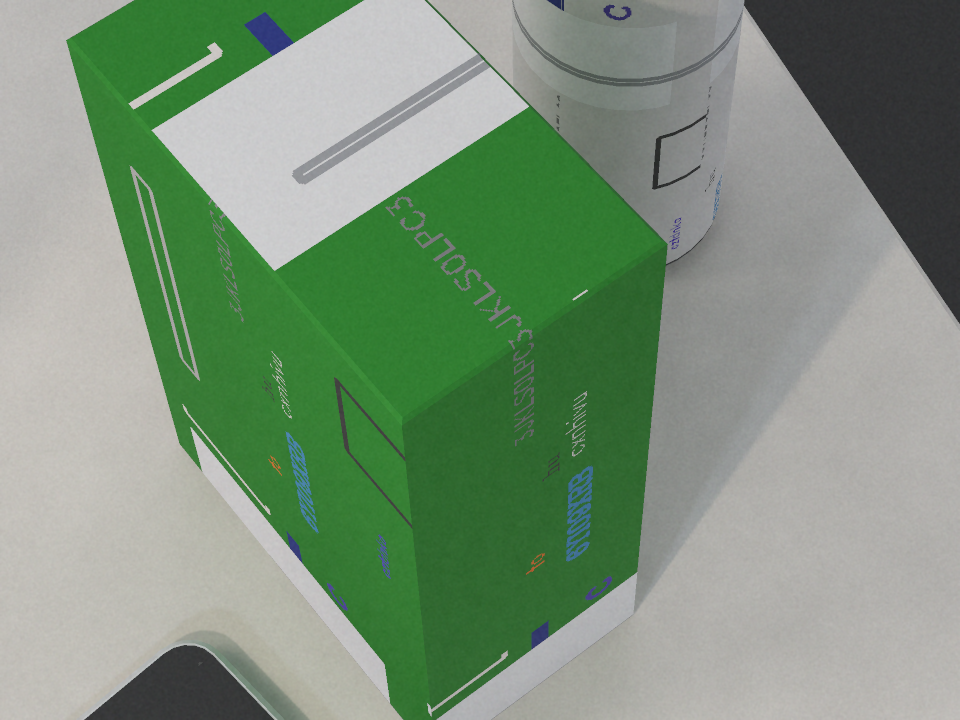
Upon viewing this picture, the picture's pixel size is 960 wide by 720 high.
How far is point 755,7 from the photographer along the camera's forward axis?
152.3 cm

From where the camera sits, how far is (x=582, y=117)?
527 millimetres

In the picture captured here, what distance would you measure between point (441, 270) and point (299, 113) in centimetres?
4.3

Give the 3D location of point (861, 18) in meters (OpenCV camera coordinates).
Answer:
(0.252, -0.225, 1.516)

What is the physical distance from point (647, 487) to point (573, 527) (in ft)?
0.29

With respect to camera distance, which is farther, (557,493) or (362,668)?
(362,668)

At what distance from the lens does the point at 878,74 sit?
4.899 ft

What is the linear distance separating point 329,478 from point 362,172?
0.07 metres

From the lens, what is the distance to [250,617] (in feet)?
1.77

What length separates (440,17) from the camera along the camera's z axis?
1.397ft

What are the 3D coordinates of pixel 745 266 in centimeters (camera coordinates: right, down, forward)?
(6.8, -2.4, 58.6)

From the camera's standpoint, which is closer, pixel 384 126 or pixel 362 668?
pixel 384 126

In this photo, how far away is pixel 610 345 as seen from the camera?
416 mm

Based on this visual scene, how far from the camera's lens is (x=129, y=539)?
55.1cm

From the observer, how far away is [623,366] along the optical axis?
42.7cm

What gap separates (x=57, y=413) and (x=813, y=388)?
0.613ft

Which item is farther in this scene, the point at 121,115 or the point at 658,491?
the point at 658,491

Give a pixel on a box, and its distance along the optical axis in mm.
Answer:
(388, 327), 392 mm
